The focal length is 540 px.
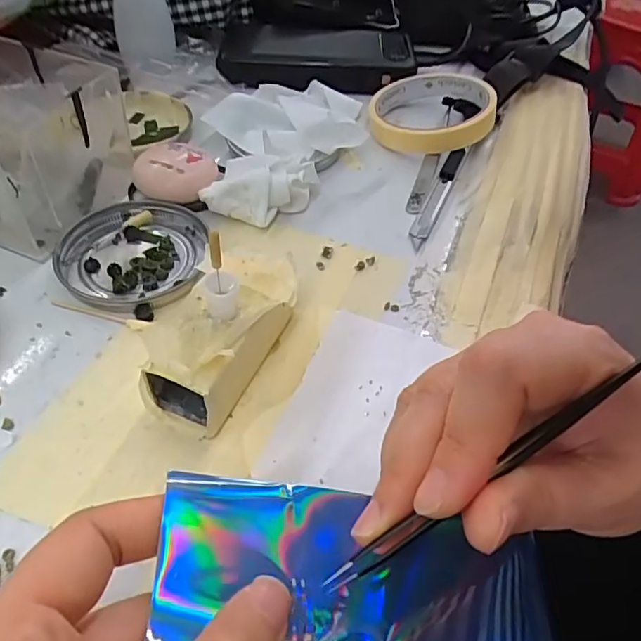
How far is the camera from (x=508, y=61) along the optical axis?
0.43 m

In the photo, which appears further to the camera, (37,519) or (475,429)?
(37,519)

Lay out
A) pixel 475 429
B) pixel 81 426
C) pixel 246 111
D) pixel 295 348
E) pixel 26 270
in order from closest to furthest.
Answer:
pixel 475 429, pixel 81 426, pixel 295 348, pixel 26 270, pixel 246 111

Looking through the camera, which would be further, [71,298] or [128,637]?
[71,298]

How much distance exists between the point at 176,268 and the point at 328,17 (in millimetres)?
342

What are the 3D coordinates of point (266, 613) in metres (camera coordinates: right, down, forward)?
(-0.014, 0.077, 0.142)

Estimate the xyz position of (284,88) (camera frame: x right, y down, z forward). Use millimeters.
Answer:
(-27, -174, 408)

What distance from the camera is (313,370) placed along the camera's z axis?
25.1cm

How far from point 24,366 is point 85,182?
0.12 m

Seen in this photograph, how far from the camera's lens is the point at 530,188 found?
34.7 centimetres

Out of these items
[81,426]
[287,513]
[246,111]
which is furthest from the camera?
[246,111]

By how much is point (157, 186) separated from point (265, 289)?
0.405 feet

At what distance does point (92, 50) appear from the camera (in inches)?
16.75

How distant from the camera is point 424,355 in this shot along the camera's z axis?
0.857 ft

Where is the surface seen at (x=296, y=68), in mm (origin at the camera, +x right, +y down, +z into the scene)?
(-19, -197, 426)

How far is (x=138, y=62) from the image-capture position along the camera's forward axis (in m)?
0.43

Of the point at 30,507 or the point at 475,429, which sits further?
the point at 30,507

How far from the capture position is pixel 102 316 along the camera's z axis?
26.7cm

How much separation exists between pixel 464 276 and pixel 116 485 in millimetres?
202

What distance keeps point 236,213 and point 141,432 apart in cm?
14.2

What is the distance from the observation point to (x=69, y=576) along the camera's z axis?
134 mm

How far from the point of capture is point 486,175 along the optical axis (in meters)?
0.36

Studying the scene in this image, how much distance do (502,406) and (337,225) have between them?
20.8 centimetres
